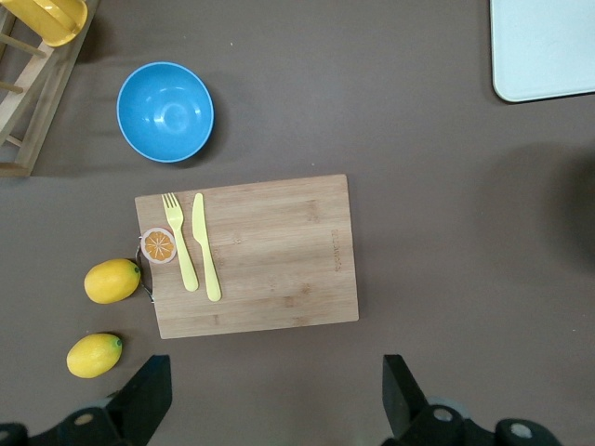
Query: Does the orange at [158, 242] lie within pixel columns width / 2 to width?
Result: no
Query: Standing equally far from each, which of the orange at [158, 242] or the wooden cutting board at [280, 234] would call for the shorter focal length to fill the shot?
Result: the wooden cutting board
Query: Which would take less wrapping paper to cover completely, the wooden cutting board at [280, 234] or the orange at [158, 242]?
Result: the orange
